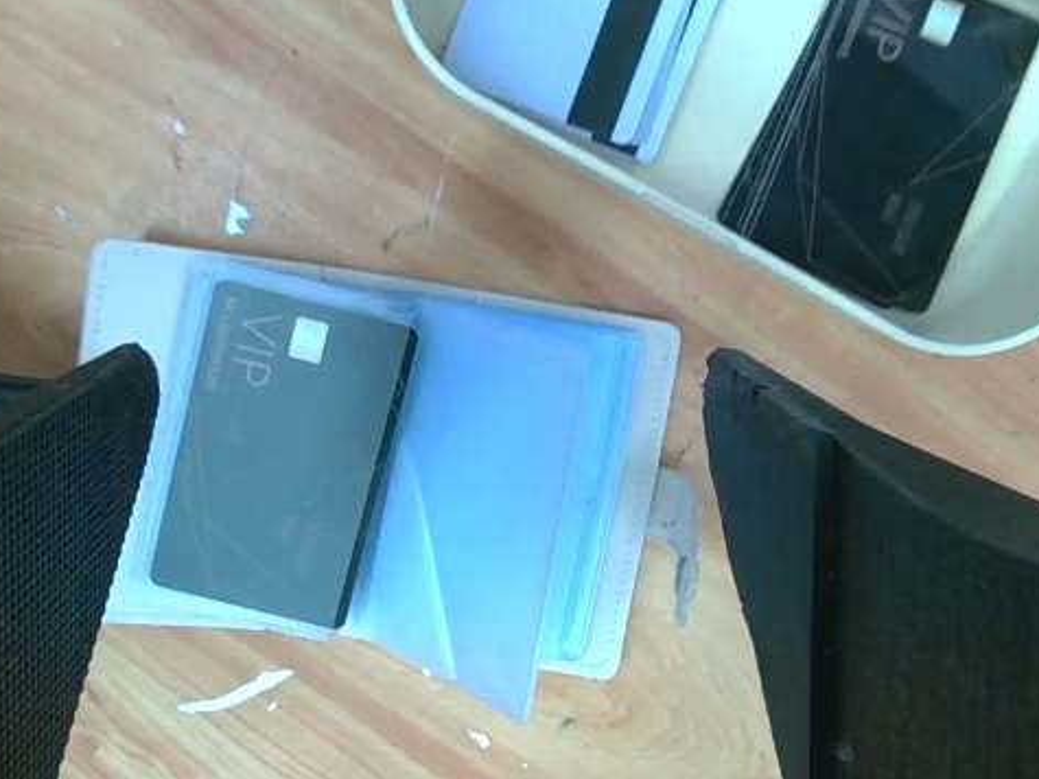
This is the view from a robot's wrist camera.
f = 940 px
1. The arm sets a ruler down so it separates the grey credit card near 302,364 from the black vip card near 858,180. Which side of the ruler is the grey credit card near 302,364 on in the image, right or left?
left
2. In image coordinates where y increases downward, which object has the bigger y value: the black vip card near 858,180 or the grey credit card near 302,364?
the grey credit card
3. Pulling the black vip card near 858,180 to centre it in the picture: is the leading edge its left or right side?
left
